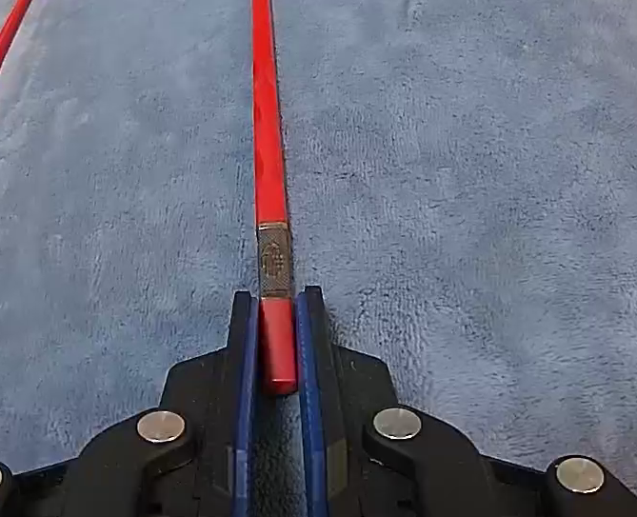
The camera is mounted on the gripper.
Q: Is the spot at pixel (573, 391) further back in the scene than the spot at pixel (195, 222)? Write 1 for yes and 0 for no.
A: 0
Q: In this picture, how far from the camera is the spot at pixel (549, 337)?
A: 0.114 meters
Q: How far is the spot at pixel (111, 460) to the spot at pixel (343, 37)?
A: 0.143 meters
